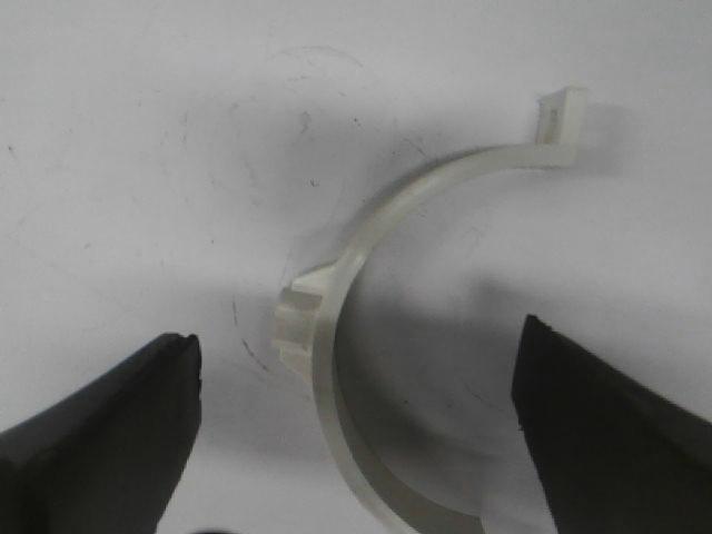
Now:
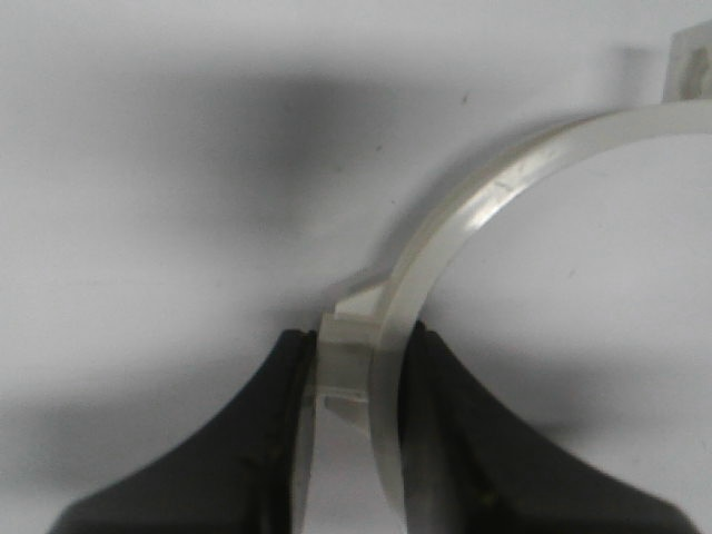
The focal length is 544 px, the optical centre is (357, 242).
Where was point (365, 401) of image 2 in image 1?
moved
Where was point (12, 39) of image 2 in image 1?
out of view
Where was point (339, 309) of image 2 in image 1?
moved
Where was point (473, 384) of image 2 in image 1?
on the gripper
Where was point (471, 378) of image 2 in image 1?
on the gripper
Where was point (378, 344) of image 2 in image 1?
moved
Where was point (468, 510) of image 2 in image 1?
on the gripper
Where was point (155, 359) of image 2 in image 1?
out of view
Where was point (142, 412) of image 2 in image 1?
out of view
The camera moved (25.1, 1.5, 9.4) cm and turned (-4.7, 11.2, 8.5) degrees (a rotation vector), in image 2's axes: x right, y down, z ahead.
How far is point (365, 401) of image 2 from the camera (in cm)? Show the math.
Same point in image 1: it moved, so can't triangulate
Depth ≈ 12.4 cm
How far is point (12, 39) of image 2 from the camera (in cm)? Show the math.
Same point in image 1: out of view, so can't triangulate
Depth ≈ 10.9 cm
